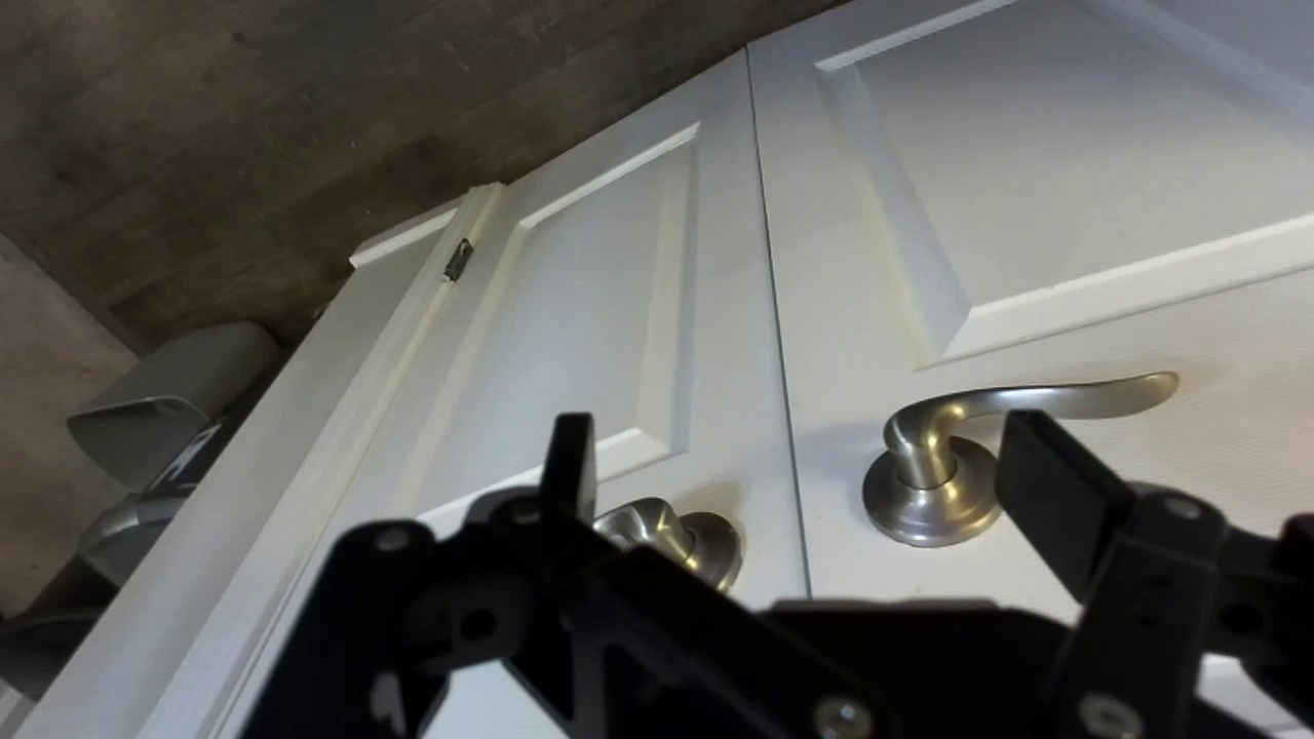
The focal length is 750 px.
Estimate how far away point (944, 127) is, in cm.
67.1
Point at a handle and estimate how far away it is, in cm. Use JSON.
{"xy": [919, 429], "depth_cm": 34.4}
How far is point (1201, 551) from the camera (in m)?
0.106
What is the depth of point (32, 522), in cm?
189.4
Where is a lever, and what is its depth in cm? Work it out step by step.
Pixel: (695, 537)
Edge pixels: (616, 508), (741, 562)
Size in pixels = √((741 - 616)² + (562 - 508)²) = 136 px
Real size ≈ 7.0 cm
Distance from the camera = focal length × real size / size in pixels = 750 × 7.0 / 136 = 38.6 cm
